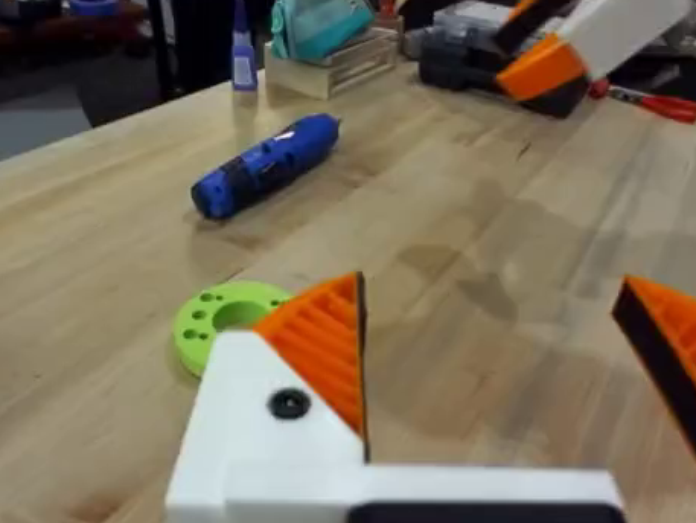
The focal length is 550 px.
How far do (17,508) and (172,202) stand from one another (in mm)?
313

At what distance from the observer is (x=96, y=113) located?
2.617 meters

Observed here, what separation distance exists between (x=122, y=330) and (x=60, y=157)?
11.59 inches

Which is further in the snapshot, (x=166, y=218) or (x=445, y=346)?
(x=166, y=218)

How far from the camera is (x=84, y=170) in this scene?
1.914ft

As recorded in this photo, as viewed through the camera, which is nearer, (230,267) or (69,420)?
(69,420)

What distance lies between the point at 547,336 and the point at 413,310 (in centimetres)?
10.3

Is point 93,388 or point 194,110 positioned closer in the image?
point 93,388

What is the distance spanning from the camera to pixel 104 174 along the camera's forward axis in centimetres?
57.7

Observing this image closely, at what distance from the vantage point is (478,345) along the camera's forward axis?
0.407m

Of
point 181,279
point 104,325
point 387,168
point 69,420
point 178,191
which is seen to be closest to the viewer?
point 69,420

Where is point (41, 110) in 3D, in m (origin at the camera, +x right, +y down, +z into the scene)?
(-0.814, -0.401, 1.499)

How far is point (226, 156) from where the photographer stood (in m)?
0.626

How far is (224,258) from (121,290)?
8.6cm

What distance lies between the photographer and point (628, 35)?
276 millimetres

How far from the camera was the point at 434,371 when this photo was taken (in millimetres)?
384

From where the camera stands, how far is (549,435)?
34.7cm

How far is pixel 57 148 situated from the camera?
61.5cm

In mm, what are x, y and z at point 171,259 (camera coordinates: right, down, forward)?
(-148, -1, 470)

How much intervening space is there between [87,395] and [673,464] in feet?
1.207

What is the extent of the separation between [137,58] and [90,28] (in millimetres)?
1913

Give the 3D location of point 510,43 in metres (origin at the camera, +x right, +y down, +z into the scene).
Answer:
(0.123, -0.164, 0.419)

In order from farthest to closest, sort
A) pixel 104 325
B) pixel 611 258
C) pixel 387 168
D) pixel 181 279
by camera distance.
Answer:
pixel 387 168 > pixel 611 258 > pixel 181 279 > pixel 104 325
